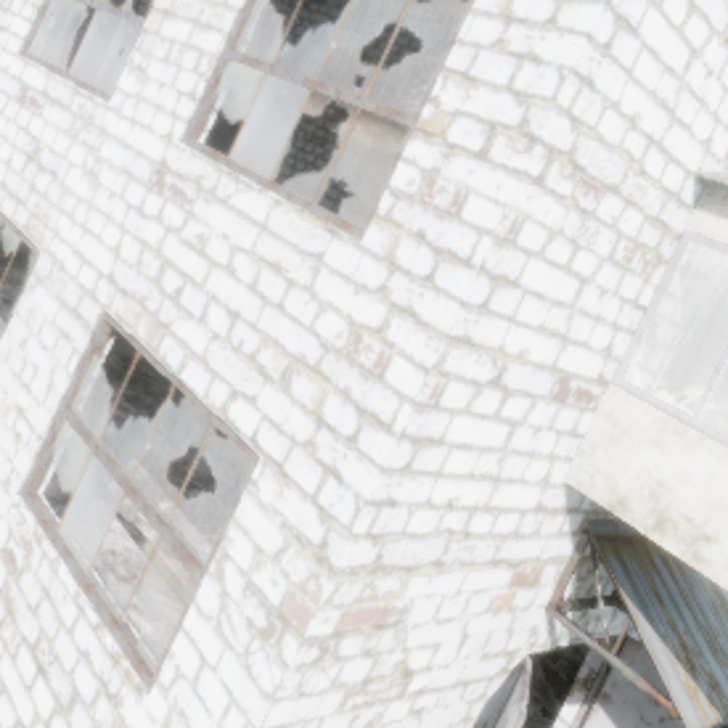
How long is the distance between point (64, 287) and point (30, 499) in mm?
2183

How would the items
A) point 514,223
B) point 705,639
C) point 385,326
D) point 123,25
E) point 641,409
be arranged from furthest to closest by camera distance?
point 123,25, point 705,639, point 641,409, point 385,326, point 514,223

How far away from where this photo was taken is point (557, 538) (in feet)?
27.8

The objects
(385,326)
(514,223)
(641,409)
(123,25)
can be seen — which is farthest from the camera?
(123,25)

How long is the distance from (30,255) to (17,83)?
42.8ft

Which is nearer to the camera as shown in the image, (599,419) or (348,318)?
(348,318)

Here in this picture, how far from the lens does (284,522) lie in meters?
6.59

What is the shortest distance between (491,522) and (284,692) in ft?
6.99

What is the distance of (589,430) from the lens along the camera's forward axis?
25.9 ft

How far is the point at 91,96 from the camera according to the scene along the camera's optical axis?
9.57 m

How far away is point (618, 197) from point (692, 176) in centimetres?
112

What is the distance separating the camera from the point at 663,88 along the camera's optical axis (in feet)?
20.6

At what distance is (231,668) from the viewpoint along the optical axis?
6728 millimetres

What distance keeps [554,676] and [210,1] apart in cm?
1123

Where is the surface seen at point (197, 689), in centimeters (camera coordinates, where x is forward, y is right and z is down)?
(693, -125, 237)

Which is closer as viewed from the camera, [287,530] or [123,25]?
[287,530]

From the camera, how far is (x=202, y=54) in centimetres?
826

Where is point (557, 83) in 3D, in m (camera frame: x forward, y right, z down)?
(5.52, 1.32, -1.93)

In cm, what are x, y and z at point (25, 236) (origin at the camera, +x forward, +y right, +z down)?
(1006, -405, -158)

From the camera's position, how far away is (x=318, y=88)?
711 centimetres

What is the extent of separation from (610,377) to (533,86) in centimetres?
311

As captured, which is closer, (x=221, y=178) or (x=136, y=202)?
(x=221, y=178)

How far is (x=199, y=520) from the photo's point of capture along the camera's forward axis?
13.7m
